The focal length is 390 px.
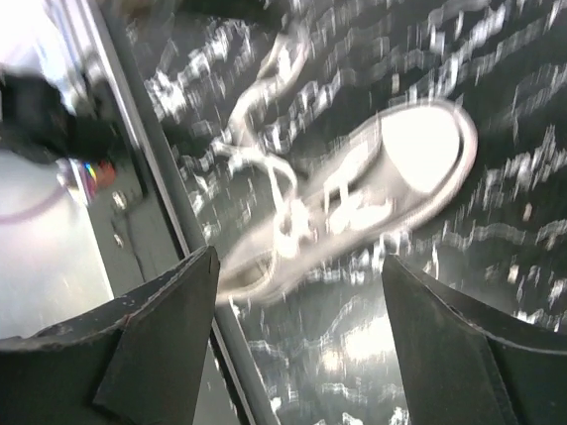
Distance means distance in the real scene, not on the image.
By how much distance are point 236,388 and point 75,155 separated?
33.0 centimetres

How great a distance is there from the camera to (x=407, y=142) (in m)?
0.293

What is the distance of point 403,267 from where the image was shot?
0.397ft

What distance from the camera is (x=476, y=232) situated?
30.4 cm

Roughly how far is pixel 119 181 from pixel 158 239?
10.1cm

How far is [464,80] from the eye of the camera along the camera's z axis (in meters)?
0.316

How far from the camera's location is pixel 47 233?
1.927 feet

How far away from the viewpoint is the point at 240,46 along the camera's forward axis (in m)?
0.435

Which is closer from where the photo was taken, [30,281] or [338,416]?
[338,416]

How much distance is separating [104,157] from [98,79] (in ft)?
0.407

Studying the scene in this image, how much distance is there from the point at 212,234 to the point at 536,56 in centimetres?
34.4

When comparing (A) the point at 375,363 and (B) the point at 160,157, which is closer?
(A) the point at 375,363

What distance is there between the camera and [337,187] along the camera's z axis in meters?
0.309

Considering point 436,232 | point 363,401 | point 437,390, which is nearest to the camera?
point 437,390

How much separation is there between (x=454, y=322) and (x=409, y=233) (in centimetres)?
25.9

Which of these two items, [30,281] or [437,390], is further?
[30,281]

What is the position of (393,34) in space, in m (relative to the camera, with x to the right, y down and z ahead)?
(0.100, -0.163, 0.349)

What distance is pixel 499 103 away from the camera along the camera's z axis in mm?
302

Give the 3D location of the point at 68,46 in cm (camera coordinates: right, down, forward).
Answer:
(-32.4, -25.1, 59.4)

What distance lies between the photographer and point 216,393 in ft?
1.364

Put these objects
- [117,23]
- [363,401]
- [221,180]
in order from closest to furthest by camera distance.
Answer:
[363,401], [221,180], [117,23]

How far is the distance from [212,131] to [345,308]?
0.804ft

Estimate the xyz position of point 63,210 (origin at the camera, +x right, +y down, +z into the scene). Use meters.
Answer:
(-0.317, -0.003, 0.570)
